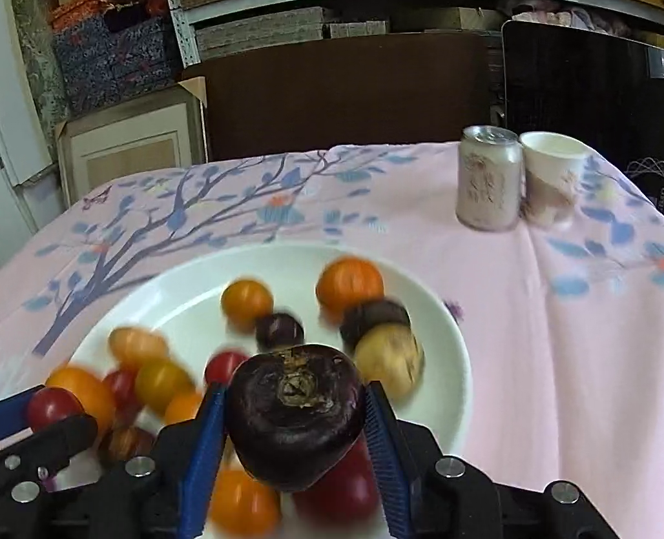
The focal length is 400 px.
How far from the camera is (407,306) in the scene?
0.26 meters

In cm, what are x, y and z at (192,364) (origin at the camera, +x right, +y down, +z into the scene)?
(-9.8, 6.6, 26.2)

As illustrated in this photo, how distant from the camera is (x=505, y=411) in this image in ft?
0.69

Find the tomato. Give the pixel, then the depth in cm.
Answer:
[54,408], 14.1 cm

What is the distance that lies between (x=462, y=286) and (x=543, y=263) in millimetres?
85

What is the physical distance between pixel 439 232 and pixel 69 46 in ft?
5.13

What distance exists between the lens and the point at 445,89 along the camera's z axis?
3.239ft

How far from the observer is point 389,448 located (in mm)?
86

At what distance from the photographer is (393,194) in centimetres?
44.6

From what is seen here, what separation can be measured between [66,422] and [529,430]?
23.7 centimetres

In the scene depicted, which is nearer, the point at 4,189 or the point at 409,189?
the point at 409,189

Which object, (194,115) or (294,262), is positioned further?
(194,115)

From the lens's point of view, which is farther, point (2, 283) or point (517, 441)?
point (2, 283)

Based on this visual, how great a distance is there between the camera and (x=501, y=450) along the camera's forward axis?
191 millimetres

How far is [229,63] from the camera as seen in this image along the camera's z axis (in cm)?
104.6

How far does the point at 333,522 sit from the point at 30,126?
1.62m

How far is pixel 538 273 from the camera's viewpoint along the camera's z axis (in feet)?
1.01

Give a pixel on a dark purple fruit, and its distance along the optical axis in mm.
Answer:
(295, 423), 103 mm

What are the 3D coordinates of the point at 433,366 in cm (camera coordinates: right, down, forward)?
(6.0, 5.6, 22.2)
